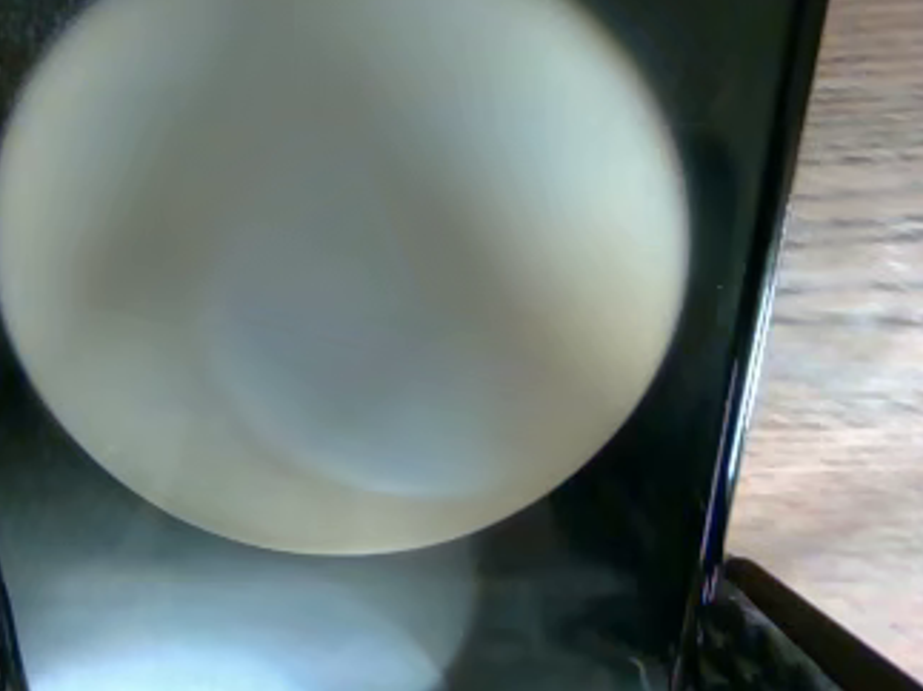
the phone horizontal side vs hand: right
